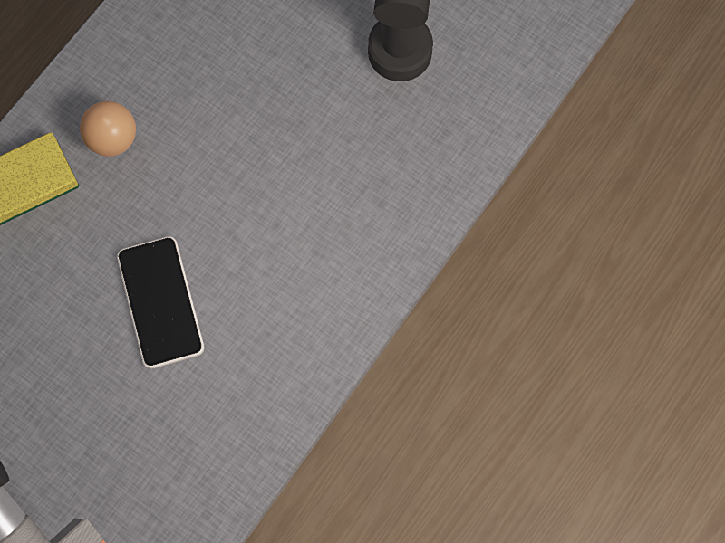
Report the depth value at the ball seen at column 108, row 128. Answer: 1.45 meters
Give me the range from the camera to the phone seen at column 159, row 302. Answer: 1.45 meters
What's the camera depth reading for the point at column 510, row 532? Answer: 2.21 meters
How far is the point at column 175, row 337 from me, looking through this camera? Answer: 1.44 meters
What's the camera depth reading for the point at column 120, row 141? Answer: 1.46 meters
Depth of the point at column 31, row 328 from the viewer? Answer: 1.45 meters
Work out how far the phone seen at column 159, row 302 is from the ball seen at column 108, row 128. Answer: 0.22 meters
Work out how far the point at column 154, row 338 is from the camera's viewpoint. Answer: 1.44 meters
